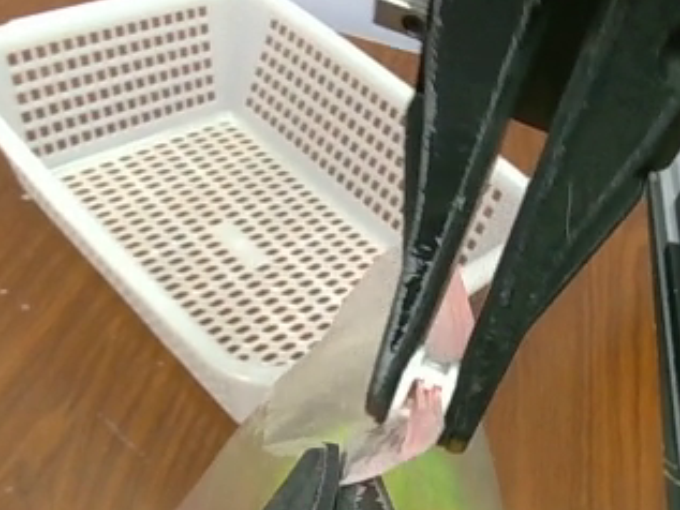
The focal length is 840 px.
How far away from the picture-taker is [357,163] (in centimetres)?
65.3

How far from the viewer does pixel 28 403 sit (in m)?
0.50

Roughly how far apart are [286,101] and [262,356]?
238mm

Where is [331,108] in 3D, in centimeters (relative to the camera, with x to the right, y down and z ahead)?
(-0.6, -11.2, 66.0)

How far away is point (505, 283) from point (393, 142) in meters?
0.49

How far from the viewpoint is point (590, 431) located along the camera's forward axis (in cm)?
54.7

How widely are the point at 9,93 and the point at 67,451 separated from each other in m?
0.26

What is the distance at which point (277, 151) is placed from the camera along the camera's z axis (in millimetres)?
700

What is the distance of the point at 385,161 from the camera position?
0.63 metres

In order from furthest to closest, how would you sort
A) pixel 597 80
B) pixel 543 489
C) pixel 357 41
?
pixel 357 41 > pixel 543 489 > pixel 597 80

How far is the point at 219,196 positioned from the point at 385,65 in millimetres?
273

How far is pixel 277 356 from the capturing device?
1.791 feet

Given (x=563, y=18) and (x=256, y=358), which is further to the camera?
(x=256, y=358)

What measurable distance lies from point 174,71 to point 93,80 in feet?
0.23

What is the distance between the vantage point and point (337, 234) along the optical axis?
0.64 meters

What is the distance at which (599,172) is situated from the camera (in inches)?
5.38

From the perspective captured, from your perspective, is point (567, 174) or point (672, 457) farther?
point (672, 457)

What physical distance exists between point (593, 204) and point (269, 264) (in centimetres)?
47.9

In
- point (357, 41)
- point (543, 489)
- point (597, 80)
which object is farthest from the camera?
point (357, 41)

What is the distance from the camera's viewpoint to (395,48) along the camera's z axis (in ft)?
2.84

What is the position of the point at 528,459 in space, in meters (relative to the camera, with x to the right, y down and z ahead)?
(0.121, 0.131, 0.522)

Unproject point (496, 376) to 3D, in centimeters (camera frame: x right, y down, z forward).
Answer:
(2.8, 2.2, 14.9)

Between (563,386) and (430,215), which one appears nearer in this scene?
(430,215)
